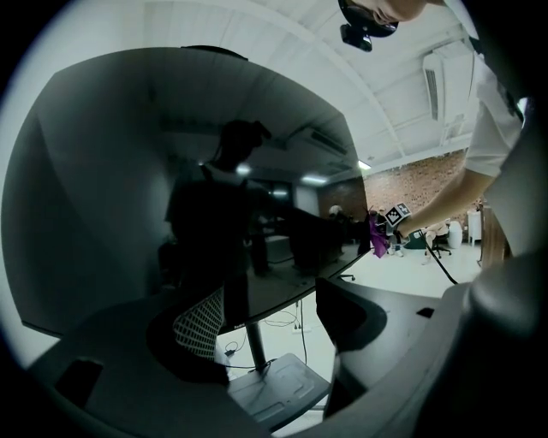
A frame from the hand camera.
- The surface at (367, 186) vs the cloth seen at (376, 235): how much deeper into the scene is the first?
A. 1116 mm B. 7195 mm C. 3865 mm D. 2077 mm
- C
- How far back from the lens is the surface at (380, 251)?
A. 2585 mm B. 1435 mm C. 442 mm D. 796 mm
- C
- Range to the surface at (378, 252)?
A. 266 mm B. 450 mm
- B
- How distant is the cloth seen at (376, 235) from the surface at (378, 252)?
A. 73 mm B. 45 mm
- A
